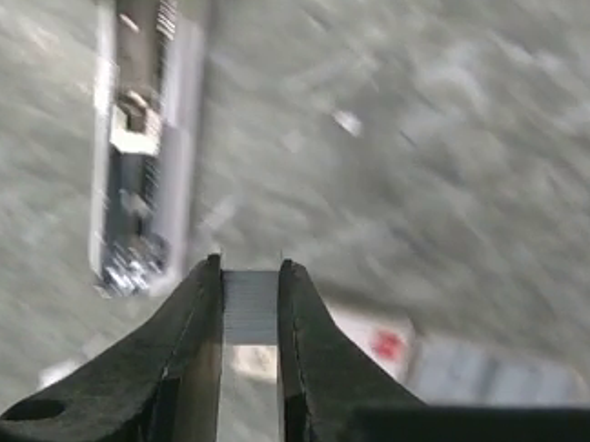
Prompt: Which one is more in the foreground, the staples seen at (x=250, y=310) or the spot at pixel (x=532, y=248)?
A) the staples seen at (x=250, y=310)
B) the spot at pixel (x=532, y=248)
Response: A

